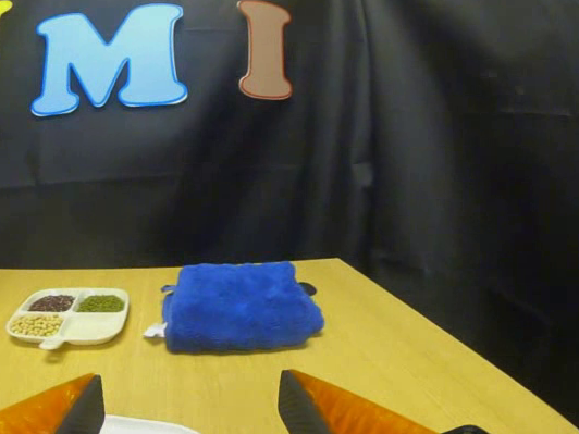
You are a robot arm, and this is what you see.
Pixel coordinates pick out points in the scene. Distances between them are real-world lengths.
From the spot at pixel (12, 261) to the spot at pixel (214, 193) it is 51cm.
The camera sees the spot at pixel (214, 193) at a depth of 78cm.
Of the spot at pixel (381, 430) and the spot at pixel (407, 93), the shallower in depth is the spot at pixel (381, 430).
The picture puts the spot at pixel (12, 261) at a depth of 62cm.
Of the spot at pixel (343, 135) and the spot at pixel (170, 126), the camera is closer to the spot at pixel (170, 126).
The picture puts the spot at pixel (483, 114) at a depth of 63cm.
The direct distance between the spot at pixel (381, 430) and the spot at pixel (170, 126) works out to 75cm.
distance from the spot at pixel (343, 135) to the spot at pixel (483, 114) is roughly 36cm
